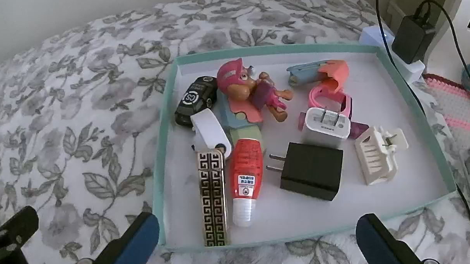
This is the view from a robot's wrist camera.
- Would you mind estimating how wide the gold patterned bar is? No need to be exact. Spell it out.
- Two centimetres
- What's the distance to the red glue tube from the camera position? No need to be exact. Spell it out.
- Twenty centimetres
- Where along the depth axis is the plugged-in black adapter near (x=312, y=169), counting from the camera? No need to be exact. Spell it out.
- Twenty centimetres
